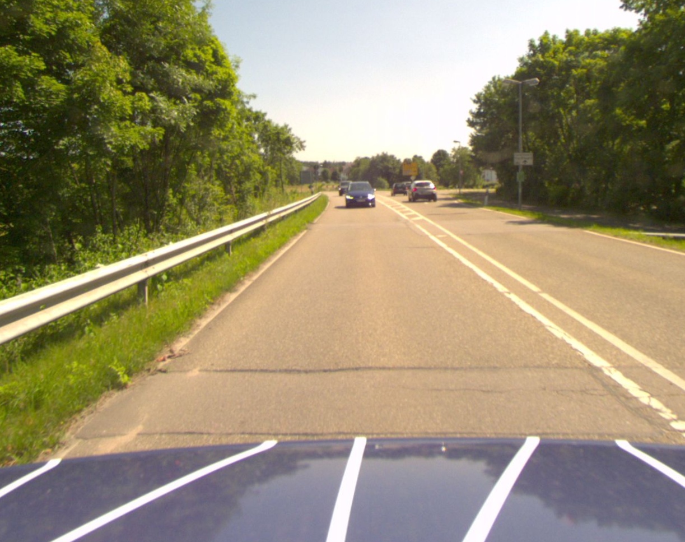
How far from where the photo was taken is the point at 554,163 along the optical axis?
37.1 meters

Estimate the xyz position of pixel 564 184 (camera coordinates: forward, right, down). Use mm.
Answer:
(31608, 14245, -5519)

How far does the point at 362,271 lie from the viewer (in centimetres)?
894

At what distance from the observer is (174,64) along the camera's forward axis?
49.6 ft

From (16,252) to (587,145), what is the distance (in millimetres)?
29594

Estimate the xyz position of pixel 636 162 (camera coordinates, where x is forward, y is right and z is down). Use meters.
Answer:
(21.74, 13.14, -4.80)

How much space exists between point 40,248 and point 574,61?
27421mm

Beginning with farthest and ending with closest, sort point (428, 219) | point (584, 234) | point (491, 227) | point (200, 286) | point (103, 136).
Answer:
point (428, 219)
point (491, 227)
point (584, 234)
point (103, 136)
point (200, 286)

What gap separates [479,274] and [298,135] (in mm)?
55013

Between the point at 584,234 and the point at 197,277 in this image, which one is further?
the point at 584,234

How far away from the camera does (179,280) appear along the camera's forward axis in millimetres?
8288

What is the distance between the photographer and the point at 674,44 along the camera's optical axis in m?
15.4

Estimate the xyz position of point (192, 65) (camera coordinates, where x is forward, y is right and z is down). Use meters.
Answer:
(15.44, -4.71, -6.48)

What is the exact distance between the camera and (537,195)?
37.2 m

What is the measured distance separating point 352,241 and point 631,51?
12.7m

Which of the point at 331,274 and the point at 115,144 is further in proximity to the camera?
the point at 115,144

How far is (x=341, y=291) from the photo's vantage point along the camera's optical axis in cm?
785

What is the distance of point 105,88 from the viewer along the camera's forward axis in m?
10.5

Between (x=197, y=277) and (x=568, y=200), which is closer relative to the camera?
(x=197, y=277)

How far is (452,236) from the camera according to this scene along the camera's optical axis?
13.7 metres

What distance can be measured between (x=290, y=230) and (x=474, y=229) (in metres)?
5.52

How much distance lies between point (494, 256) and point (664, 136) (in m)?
16.0

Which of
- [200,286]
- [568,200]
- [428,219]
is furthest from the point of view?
[568,200]
